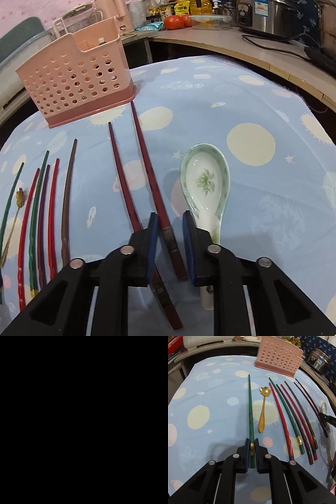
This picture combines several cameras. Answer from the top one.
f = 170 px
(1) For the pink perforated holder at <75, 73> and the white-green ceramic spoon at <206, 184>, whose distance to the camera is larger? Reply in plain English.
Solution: Out of the pink perforated holder at <75, 73> and the white-green ceramic spoon at <206, 184>, the one further from the camera is the pink perforated holder.
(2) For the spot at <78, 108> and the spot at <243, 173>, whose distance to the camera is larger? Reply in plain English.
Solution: Out of the spot at <78, 108> and the spot at <243, 173>, the one further from the camera is the spot at <78, 108>.
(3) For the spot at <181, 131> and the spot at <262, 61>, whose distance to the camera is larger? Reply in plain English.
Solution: Out of the spot at <181, 131> and the spot at <262, 61>, the one further from the camera is the spot at <262, 61>.
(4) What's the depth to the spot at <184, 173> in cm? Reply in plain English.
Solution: Relative to the camera, the spot at <184, 173> sits at a depth of 13.9 centimeters.
